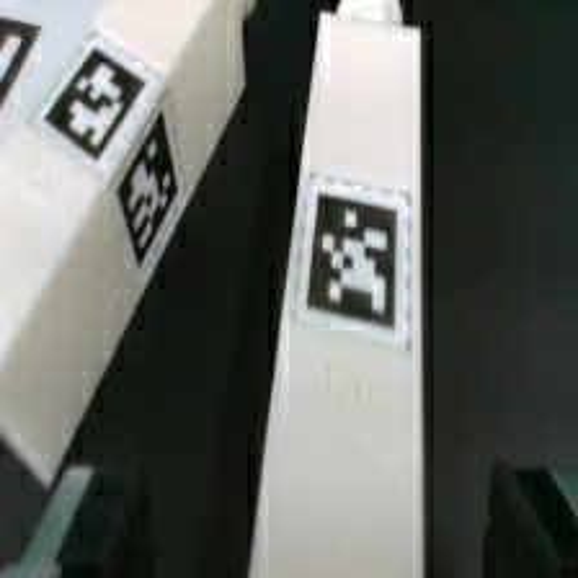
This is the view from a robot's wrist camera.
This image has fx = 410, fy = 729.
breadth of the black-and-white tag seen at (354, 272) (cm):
2.4
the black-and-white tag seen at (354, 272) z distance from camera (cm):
9.3
